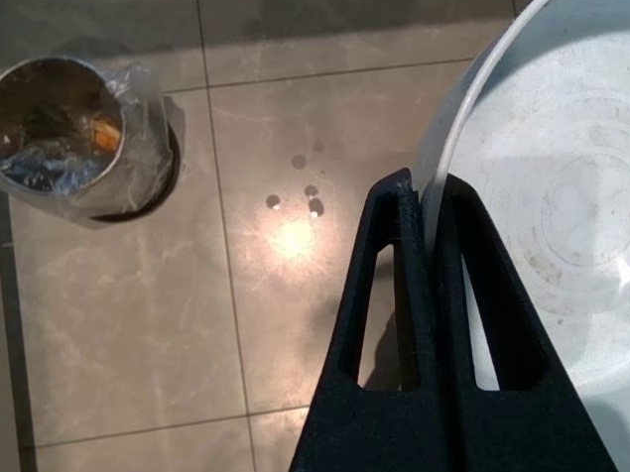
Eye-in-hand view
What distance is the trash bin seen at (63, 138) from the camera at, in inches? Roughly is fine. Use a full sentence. In this image, the depth of the trash bin seen at (63, 138) is roughly 39 in.
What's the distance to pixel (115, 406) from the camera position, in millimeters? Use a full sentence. Seen from the camera, pixel (115, 406) lies at a depth of 1163 mm.
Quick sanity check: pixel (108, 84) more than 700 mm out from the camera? Yes.
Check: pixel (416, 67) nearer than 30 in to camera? No.
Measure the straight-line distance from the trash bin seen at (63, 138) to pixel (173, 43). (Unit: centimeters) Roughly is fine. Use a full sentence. The straight-line distance between the trash bin seen at (63, 138) and pixel (173, 43) is 30 cm.
